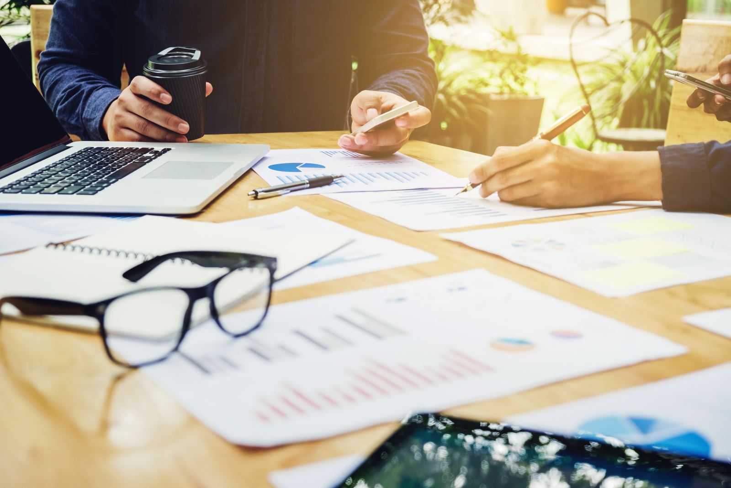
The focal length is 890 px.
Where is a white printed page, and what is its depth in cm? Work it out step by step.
Position in the image: (392, 358)
Endpoints: (159, 384), (677, 345)
Apparent size = √((677 - 159)² + (384 - 345)²) = 519 px
True size ≈ 32.4 cm
Distance from the camera = focal length · true size / apparent size = 890 · 32.4 / 519 = 55.6 cm
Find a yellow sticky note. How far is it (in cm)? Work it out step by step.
Position in the image: (632, 274)
Endpoints: (580, 276), (684, 274)
Apparent size = √((684 - 580)² + (276 - 274)²) = 104 px
True size ≈ 7.8 cm
Distance from the camera = focal length · true size / apparent size = 890 · 7.8 / 104 = 66.8 cm
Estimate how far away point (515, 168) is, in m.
0.830
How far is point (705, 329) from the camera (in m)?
0.594
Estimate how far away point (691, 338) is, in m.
0.585
